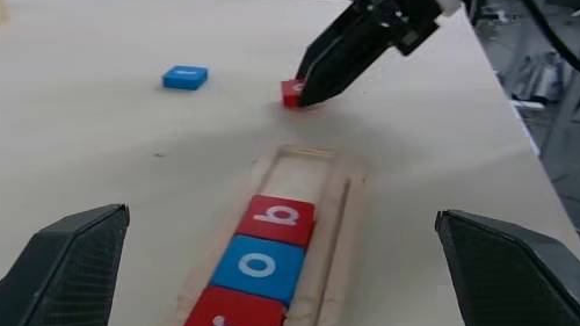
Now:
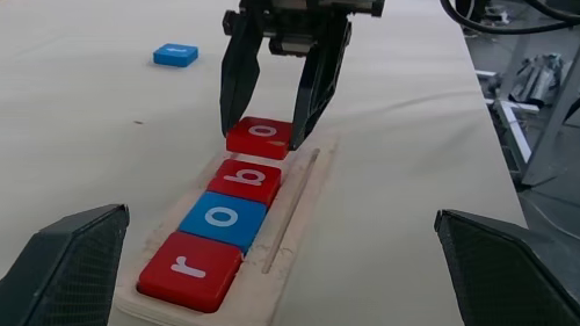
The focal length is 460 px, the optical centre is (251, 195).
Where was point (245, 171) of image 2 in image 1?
[276, 208]
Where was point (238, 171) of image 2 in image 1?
[268, 208]
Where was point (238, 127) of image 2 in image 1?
moved
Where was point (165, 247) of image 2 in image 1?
[199, 306]
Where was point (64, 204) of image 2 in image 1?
hidden
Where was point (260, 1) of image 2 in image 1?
moved
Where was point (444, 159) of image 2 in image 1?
[482, 181]
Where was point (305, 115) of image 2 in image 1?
moved
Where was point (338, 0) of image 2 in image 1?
moved
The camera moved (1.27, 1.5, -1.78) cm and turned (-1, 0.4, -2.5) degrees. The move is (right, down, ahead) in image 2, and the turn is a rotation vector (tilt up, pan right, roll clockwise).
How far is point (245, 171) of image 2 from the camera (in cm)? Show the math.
Match in image 1: (276, 208)
Lens distortion: small
With the camera's turn undone = (276, 208) rotated by (1, -0.4, 2.5) degrees = (272, 201)
Shift in y = 201 - 171 = 30 px
Pixels from centre = 201 - 195 = 6 px
Depth = (focal length * move down - pixels from centre * move ahead) / shift = (460 * 1.5 - 6 * (-1.78)) / 30 = (690 - (-10.68)) / 30 = 700.68 / 30 = 23.4 cm
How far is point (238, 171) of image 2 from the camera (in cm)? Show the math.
Match in image 1: (268, 208)
Lens distortion: small
With the camera's turn undone = (268, 208) rotated by (1, -0.4, 2.5) degrees = (264, 201)
Shift in y = 201 - 171 = 30 px
Pixels from centre = 201 - 195 = 6 px
Depth = (focal length * move down - pixels from centre * move ahead) / shift = (460 * 1.5 - 6 * (-1.78)) / 30 = (690 - (-10.68)) / 30 = 700.68 / 30 = 23.4 cm
